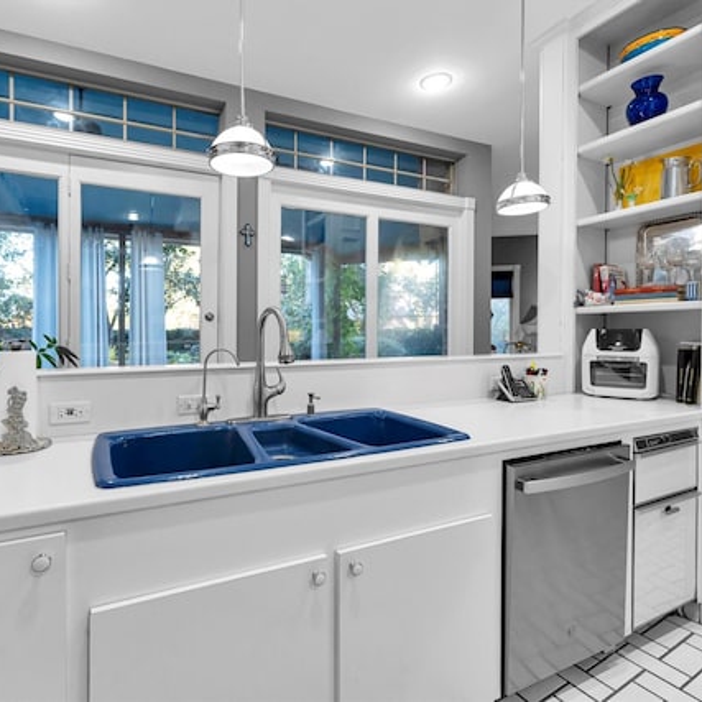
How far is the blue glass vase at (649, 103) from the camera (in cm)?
213.3
